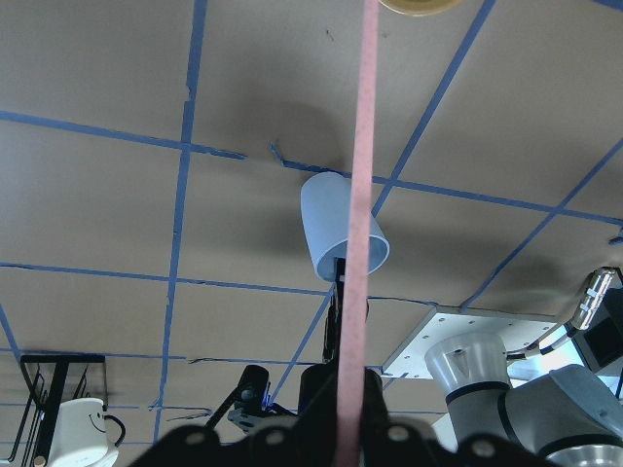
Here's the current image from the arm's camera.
1. Quick one: the point at (133, 414) nearer the lens than the point at (415, 311)?
Nope
2. What distance is the point at (286, 172) from the camera at? Measure in cm.
~51.8 centimetres
3. Under 120 centimetres from the camera, the point at (210, 276)?
Yep
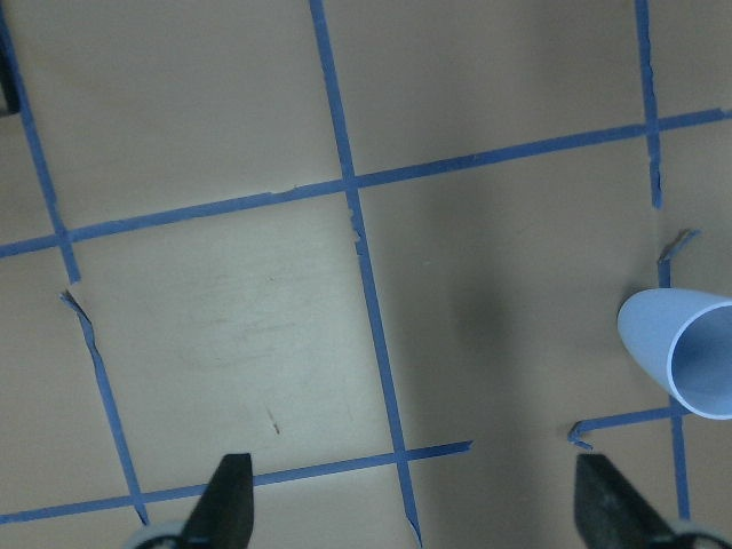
4. What distance is the point at (153, 118) from the camera at? Measure in cm.
~41.7 centimetres
5. Under 30 centimetres from the camera, the point at (187, 300)?
Nope
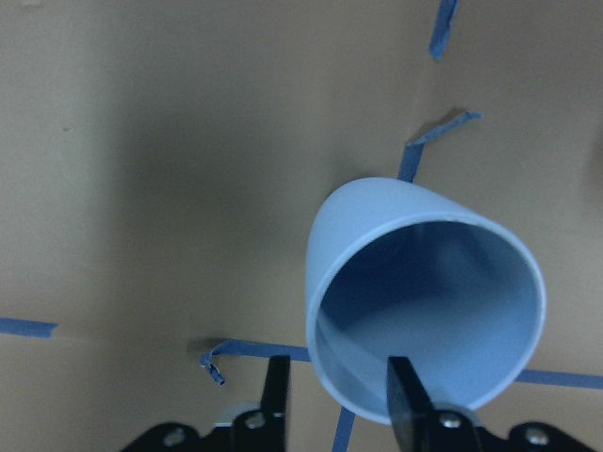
6. What distance is the point at (268, 54) from the camera at? Measure in cm.
~21.1 centimetres
7. Under 30 centimetres from the camera, the point at (348, 58)?
Yep
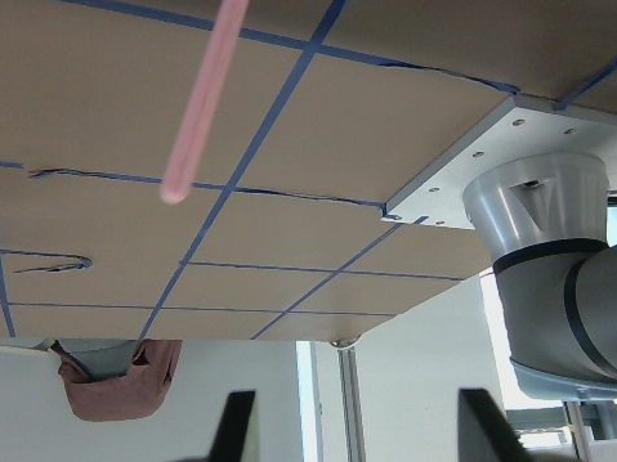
8. What distance is the point at (393, 228) from the camera at? Measure in cm.
~78.8 centimetres
9. Under 490 centimetres from the camera, the point at (21, 369)?
Yep
